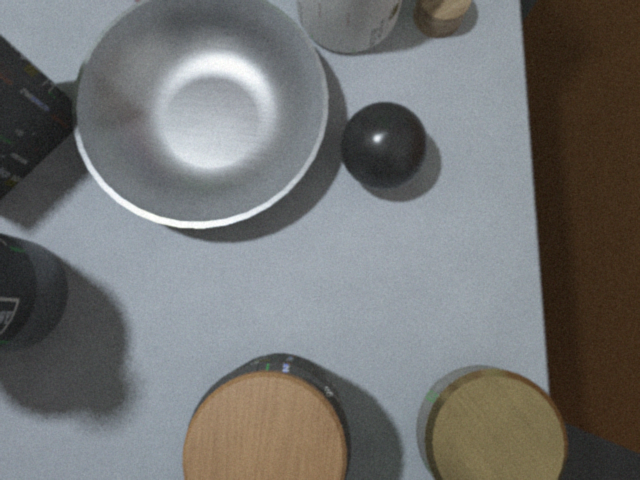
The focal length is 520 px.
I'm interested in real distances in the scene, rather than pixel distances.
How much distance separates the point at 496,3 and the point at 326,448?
13.09 inches

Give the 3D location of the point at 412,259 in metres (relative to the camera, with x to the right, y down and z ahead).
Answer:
(0.063, 0.013, 0.356)

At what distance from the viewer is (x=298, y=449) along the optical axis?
0.241 meters

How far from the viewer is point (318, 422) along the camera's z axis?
0.243 metres

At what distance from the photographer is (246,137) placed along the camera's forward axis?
1.196 feet

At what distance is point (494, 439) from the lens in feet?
1.001

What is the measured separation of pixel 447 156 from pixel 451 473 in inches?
8.08

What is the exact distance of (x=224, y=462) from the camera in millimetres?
240

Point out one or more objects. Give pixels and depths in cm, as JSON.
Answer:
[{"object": "bowl", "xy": [200, 109], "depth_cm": 36.7}]

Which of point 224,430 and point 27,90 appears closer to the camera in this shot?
point 224,430

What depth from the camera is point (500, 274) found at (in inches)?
13.98

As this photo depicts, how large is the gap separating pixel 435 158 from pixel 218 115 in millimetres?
156

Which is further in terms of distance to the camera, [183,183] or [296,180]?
[183,183]

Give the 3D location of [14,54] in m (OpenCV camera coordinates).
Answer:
(-0.164, -0.100, 0.281)

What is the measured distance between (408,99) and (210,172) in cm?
15.0

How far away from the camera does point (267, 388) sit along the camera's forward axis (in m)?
0.245

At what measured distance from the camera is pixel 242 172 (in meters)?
0.360
